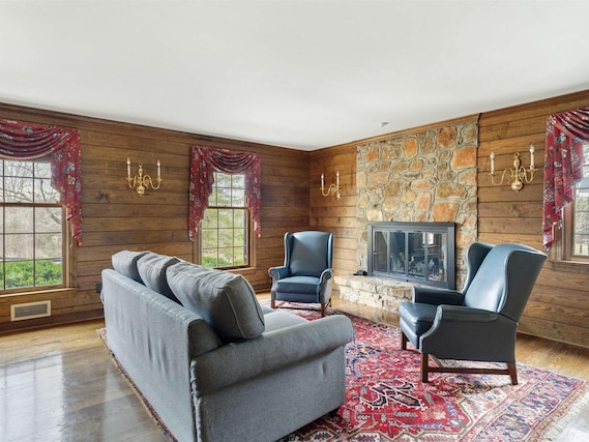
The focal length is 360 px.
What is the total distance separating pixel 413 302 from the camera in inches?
127

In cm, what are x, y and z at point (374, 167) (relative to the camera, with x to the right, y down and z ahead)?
(115, -78, 519)

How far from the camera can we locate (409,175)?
4756 millimetres

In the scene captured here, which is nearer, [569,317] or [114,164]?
[569,317]

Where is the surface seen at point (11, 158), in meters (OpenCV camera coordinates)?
(-2.93, -0.64, 3.67)

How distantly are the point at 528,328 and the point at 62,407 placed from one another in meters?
4.17

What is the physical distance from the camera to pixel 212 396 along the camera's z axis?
1611 millimetres

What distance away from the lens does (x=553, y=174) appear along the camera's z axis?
3.49 m

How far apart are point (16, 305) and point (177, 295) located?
2958 mm

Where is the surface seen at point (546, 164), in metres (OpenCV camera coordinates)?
(2.44, -0.55, 3.53)

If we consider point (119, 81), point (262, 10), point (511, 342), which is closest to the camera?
point (262, 10)

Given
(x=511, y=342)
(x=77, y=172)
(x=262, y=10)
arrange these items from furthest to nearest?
(x=77, y=172), (x=511, y=342), (x=262, y=10)

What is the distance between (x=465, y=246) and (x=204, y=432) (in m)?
3.59

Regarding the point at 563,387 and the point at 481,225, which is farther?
the point at 481,225

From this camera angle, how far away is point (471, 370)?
2.66m

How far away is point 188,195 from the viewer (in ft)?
16.2

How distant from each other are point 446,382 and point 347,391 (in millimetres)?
765

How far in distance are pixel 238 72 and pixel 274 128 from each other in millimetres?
1793

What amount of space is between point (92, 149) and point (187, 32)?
8.48 ft

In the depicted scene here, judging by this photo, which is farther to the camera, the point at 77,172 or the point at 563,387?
the point at 77,172

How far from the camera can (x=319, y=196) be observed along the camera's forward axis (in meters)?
6.12

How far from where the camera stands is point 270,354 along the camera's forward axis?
1746mm

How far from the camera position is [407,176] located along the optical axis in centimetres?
478
